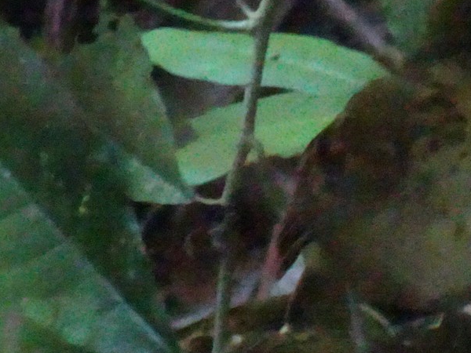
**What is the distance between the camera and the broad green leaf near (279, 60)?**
48 cm.

